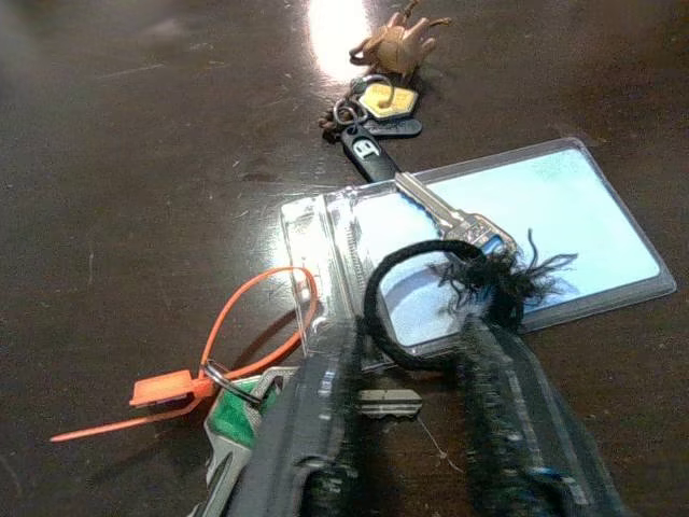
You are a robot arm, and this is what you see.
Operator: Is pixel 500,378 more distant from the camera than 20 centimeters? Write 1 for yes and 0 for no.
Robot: 0
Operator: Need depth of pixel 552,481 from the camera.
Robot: 6.7 centimeters
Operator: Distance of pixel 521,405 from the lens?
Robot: 7.7 centimeters
